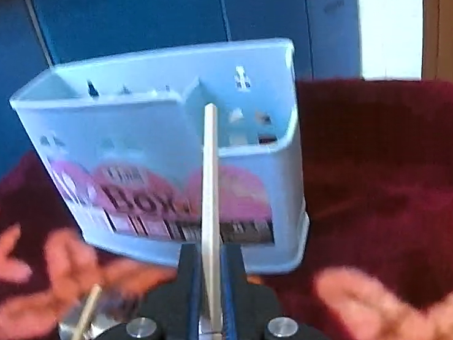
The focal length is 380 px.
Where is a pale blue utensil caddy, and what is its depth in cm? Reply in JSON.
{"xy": [170, 156], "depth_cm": 21.0}
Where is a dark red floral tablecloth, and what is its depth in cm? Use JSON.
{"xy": [421, 200], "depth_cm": 27.0}
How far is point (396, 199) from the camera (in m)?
0.278
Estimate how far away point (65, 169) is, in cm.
25.4
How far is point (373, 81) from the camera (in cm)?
44.0
